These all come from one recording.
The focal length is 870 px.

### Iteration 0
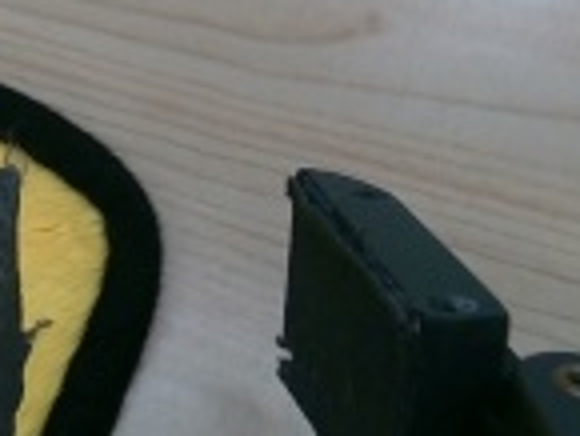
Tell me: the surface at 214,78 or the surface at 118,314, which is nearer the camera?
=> The surface at 118,314
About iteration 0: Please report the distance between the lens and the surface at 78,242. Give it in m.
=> 0.149 m
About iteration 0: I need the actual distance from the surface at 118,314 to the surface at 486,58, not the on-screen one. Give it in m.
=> 0.088 m

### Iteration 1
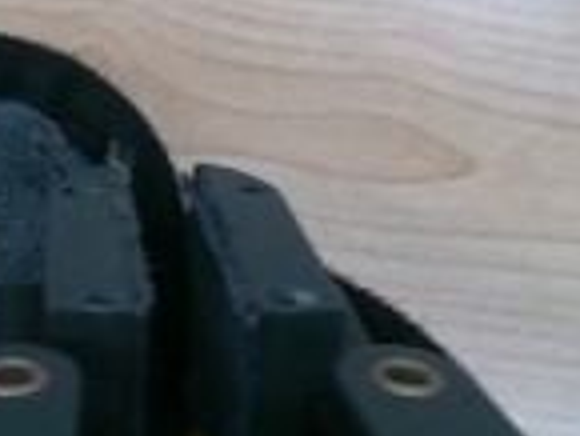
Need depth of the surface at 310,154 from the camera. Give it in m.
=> 0.129 m
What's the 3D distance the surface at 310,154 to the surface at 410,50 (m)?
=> 0.024 m
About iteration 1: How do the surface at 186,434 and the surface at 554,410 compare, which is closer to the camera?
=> The surface at 186,434
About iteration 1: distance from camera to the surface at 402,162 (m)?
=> 0.130 m

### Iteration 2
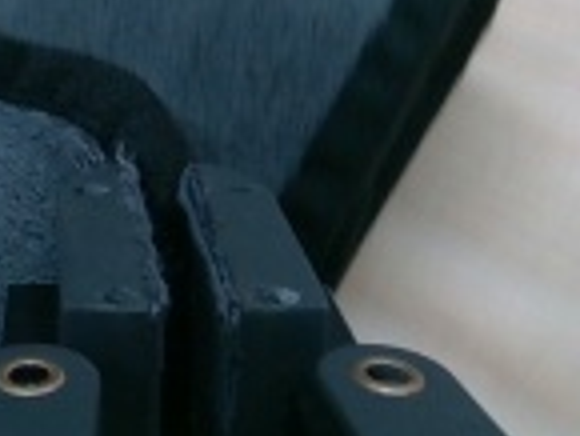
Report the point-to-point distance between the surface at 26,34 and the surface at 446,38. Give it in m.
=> 0.070 m

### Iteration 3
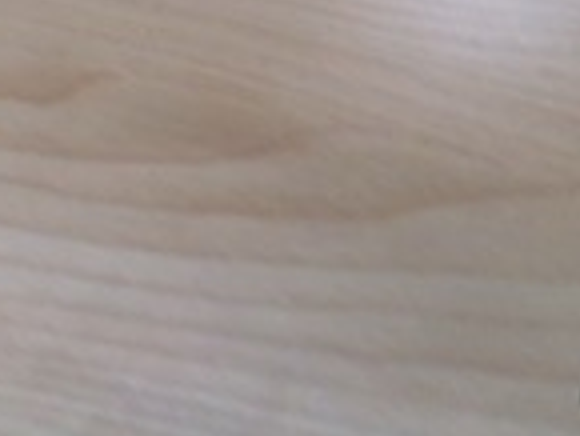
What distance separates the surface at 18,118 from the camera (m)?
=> 0.199 m
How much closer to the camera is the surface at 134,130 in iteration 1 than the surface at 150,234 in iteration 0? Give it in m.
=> 0.036 m
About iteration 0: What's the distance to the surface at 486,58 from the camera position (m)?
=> 0.180 m
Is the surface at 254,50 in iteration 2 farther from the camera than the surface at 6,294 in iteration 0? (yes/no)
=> Yes
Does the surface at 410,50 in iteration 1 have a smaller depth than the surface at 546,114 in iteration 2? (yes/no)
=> Yes
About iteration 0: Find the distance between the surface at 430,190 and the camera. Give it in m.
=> 0.164 m
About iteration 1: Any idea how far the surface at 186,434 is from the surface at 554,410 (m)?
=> 0.048 m
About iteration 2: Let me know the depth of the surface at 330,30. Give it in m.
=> 0.124 m
